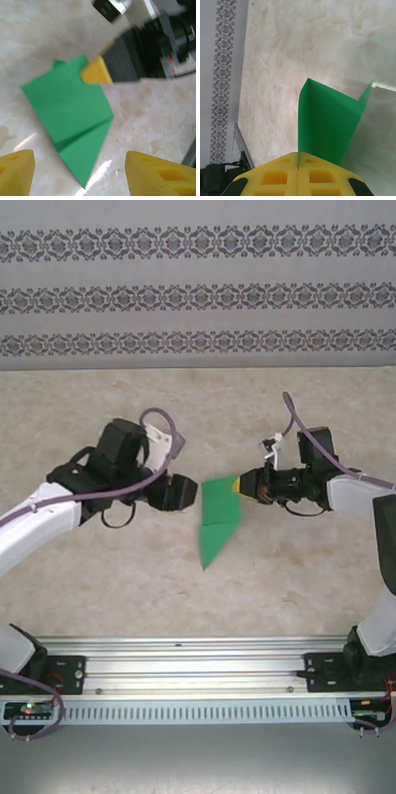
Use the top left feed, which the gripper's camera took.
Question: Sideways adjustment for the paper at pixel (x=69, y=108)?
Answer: 1.4 cm left

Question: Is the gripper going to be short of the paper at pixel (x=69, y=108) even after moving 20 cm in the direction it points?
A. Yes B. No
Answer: B.

